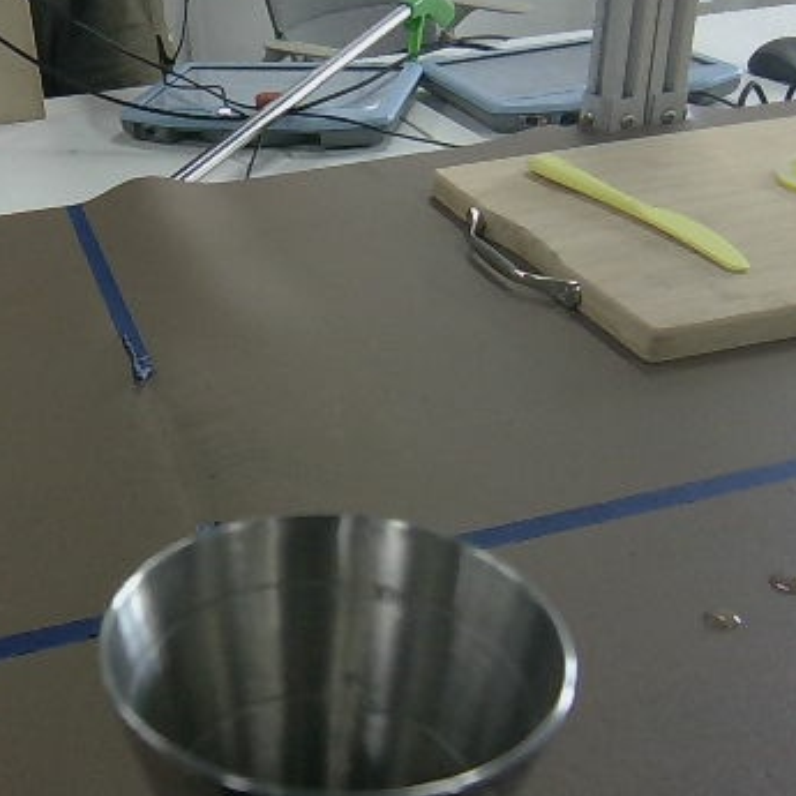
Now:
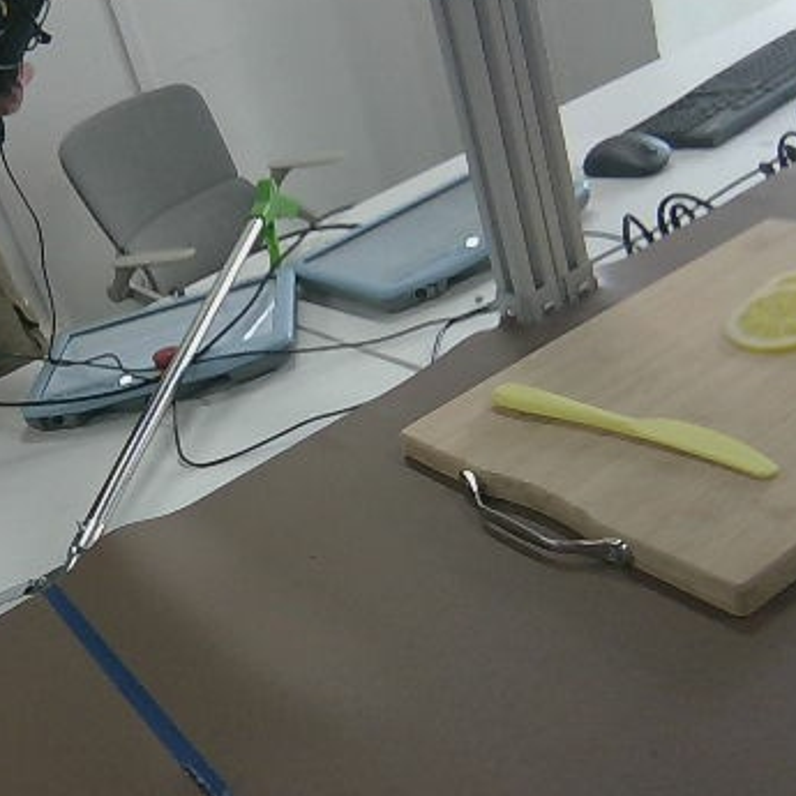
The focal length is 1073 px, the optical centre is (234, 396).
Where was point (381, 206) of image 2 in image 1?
[534, 41]
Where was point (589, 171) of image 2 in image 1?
[753, 66]
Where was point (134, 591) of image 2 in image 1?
[143, 224]
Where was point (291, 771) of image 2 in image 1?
[206, 361]
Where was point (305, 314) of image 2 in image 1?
[416, 113]
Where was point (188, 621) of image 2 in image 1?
[176, 252]
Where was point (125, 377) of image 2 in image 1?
[225, 108]
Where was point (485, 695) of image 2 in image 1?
[396, 356]
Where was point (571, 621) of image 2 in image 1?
[500, 330]
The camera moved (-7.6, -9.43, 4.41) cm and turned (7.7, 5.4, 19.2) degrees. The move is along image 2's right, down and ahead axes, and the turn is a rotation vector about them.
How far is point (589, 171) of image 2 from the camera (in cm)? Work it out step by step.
Match in image 1: (753, 66)
Lens distortion: small
With the camera's turn undone = (753, 66) rotated by (-7.7, -5.4, -19.2) degrees = (515, 101)
Disparity in x = 515 - 589 = -74 px
Pixels from centre = 515 - 234 = 281 px
Depth = (focal length * move right - pixels from centre * move ahead) / disparity = (1073 * (-7.6) - 281 * 4.41) / (-74) = (-8154.8 - 1239.21) / (-74) = -9394.01 / (-74) = 126.9 cm
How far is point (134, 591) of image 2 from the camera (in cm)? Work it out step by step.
Match in image 1: (143, 224)
Lens distortion: small
With the camera's turn undone = (143, 224) rotated by (-7.7, -5.4, -19.2) degrees = (15, 422)
Disparity in y = 422 - 591 = -169 px
Pixels from centre = 422 - 396 = 26 px
Depth = (focal length * move down - pixels from centre * move ahead) / disparity = (1073 * (-9.43) - 26 * 4.41) / (-169) = (-10118.39 - 114.66) / (-169) = -10233.05 / (-169) = 60.6 cm
